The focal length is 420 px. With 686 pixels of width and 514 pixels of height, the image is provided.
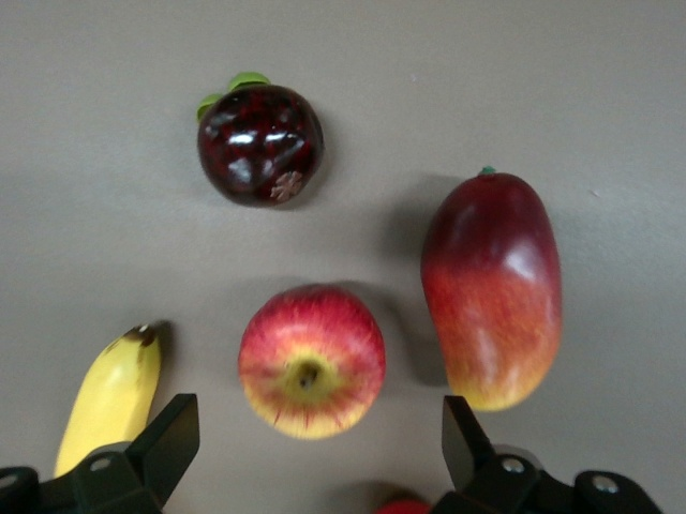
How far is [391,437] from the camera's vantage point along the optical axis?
0.256 m

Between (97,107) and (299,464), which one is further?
(299,464)

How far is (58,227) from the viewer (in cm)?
24.1

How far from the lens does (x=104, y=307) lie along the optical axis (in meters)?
0.248

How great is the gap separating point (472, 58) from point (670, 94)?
112 millimetres

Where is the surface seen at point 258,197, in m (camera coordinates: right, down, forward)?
(-0.042, -0.031, 0.198)

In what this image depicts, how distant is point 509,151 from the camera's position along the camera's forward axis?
233 mm

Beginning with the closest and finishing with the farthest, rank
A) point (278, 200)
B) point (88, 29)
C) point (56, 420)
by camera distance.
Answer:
point (278, 200) < point (88, 29) < point (56, 420)

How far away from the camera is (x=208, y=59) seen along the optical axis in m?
0.228

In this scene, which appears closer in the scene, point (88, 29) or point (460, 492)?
point (460, 492)

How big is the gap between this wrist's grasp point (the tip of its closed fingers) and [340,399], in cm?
2.4

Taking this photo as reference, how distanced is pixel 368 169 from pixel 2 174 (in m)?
0.210

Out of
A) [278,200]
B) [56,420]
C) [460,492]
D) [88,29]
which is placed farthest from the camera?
[56,420]

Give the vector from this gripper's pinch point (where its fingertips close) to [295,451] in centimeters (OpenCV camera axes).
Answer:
(-2.2, 5.7, 9.5)

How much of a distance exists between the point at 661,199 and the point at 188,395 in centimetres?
26.6

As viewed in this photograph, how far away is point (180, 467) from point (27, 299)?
18.3 centimetres

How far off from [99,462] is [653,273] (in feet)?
0.926

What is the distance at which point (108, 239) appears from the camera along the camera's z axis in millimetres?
242

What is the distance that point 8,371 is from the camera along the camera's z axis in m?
0.254

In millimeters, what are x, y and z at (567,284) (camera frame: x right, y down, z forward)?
(130, 13, 243)

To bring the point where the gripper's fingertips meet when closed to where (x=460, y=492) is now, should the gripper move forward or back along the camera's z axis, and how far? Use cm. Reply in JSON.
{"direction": "back", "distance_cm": 7.4}

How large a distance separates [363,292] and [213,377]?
0.347 ft

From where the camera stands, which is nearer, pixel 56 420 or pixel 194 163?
pixel 194 163

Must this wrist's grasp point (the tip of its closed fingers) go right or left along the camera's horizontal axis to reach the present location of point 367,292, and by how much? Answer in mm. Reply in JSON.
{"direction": "right", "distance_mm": 22}

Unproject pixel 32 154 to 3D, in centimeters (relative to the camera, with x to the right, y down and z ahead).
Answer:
(-17.9, -6.1, 23.5)

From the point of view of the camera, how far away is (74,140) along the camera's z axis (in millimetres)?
234

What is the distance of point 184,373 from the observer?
0.831 ft
